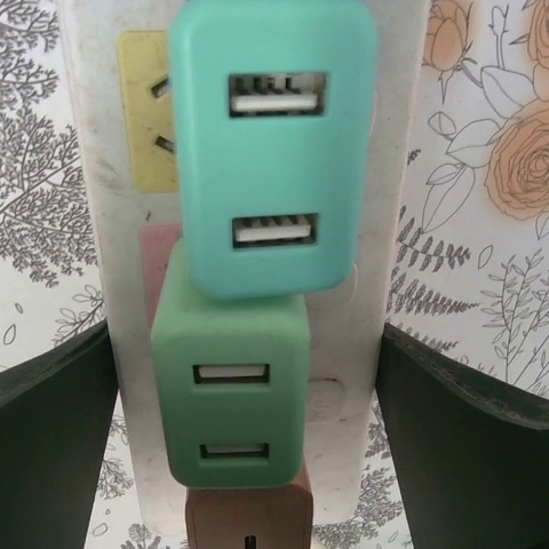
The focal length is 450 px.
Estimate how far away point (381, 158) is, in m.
0.10
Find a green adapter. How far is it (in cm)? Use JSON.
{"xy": [230, 400], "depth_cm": 8.0}
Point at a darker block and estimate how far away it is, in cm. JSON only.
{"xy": [248, 525], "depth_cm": 10.4}
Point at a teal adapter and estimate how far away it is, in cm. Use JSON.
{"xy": [273, 150], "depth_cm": 6.2}
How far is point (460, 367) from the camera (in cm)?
10.1
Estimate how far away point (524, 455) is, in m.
0.07
